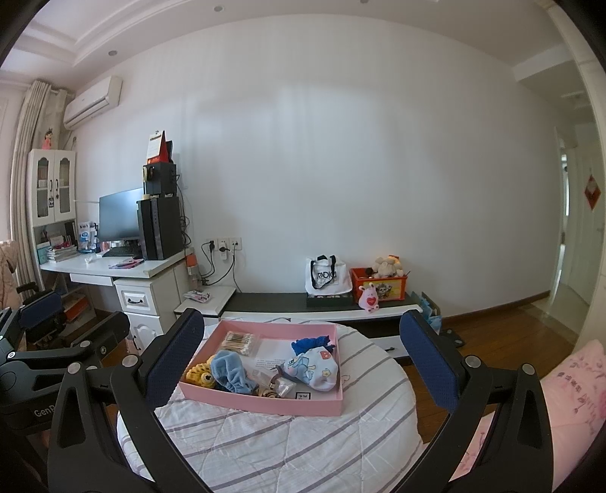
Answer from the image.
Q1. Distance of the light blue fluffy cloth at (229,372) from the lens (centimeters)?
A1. Approx. 32.7 centimeters.

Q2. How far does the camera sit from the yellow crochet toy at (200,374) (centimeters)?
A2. Approx. 35.2 centimeters.

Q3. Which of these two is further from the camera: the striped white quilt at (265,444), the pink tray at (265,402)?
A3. The pink tray.

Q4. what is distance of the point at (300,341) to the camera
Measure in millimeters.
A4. Approx. 450 millimeters.

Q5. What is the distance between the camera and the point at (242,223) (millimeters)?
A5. Approx. 1471 millimeters.

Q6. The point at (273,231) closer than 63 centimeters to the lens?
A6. No.

